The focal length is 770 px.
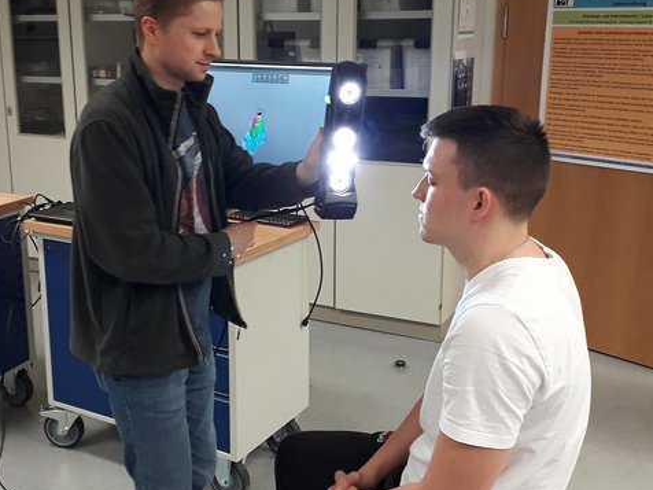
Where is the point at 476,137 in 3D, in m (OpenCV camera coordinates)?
(0.23, -0.16, 1.16)

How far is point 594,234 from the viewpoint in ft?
10.4

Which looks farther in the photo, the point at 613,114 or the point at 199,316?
the point at 613,114

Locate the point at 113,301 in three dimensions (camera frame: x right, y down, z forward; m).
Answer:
(-0.39, 0.10, 1.42)

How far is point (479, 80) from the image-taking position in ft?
11.1

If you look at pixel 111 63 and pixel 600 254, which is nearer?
pixel 600 254

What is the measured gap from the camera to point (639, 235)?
304cm

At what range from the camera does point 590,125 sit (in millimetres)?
3101

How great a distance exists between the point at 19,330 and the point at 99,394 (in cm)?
52

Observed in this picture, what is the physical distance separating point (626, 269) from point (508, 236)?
214cm

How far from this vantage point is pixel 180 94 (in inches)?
56.5

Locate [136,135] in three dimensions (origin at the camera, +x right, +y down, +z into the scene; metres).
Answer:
(-0.33, -0.19, 1.35)

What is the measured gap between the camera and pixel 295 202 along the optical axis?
1744 millimetres

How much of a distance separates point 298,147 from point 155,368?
2.59ft

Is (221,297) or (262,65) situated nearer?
(221,297)

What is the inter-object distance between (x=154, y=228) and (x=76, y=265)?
22 cm

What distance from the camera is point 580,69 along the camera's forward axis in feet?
10.1

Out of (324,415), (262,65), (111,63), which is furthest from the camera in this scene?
(111,63)

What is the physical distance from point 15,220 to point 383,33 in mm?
1740

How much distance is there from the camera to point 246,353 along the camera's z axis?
2143mm

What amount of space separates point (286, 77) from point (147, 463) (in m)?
1.03

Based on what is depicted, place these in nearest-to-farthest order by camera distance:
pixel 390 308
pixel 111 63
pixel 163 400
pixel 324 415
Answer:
pixel 163 400 → pixel 324 415 → pixel 390 308 → pixel 111 63

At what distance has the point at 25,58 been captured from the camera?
4.17 m
